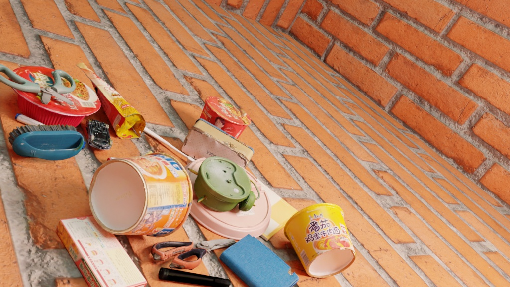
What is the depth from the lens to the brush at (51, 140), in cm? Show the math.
Edges: (9, 142), (84, 142)
Actual size across the view ≈ 14.2 cm
Size in pixels = 84 - 9 = 75 px
Focal length ≈ 460 px
Distance = focal length * actual size / size in pixels = 460 * 14.2 / 75 = 87.1 cm
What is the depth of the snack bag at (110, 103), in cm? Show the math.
Edges: (81, 62), (124, 138)
Actual size across the view ≈ 20.9 cm
Size in pixels = sqrt((124 - 81)^2 + (138 - 62)^2) = 87 px
Distance = focal length * actual size / size in pixels = 460 * 20.9 / 87 = 110.5 cm
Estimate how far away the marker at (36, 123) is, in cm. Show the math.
Edges: (9, 141), (76, 128)
Actual size across the view ≈ 13.9 cm
Size in pixels = sqrt((76 - 9)^2 + (141 - 128)^2) = 68 px
Distance = focal length * actual size / size in pixels = 460 * 13.9 / 68 = 94.0 cm
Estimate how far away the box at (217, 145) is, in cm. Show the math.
Edges: (188, 132), (247, 163)
Actual size across the view ≈ 16.7 cm
Size in pixels = sqrt((247 - 188)^2 + (163 - 132)^2) = 67 px
Distance = focal length * actual size / size in pixels = 460 * 16.7 / 67 = 114.7 cm
